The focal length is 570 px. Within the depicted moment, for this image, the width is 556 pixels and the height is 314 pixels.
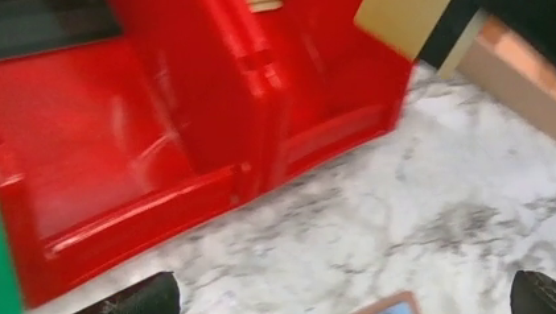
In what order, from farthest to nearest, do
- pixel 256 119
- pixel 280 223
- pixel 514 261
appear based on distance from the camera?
1. pixel 514 261
2. pixel 280 223
3. pixel 256 119

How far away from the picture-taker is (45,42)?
306 millimetres

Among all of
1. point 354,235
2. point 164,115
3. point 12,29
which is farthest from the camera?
point 354,235

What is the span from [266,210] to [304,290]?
53 millimetres

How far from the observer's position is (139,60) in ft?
1.073

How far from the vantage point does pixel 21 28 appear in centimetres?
30.1

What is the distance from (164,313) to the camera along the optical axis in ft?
0.460

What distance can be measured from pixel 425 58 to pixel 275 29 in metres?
0.142

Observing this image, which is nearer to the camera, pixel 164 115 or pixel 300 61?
pixel 164 115

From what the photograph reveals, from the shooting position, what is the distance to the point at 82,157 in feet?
0.974

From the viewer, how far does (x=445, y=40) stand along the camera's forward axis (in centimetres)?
26.3

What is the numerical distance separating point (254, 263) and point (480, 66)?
0.271 m

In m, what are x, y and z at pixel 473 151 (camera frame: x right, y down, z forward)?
(0.164, -0.006, 0.464)

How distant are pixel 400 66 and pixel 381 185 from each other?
3.52 inches

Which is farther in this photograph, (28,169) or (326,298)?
(326,298)

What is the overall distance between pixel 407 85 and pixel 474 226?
0.488 feet

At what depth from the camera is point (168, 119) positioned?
1.061ft

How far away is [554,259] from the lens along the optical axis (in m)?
0.479

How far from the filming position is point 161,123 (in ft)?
1.060

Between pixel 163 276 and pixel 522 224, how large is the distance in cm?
40.6

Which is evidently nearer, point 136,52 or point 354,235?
point 136,52

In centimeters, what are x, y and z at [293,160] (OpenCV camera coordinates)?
(1.0, 0.2, 32.2)

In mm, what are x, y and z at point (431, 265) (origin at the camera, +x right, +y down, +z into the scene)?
(111, 78, 398)
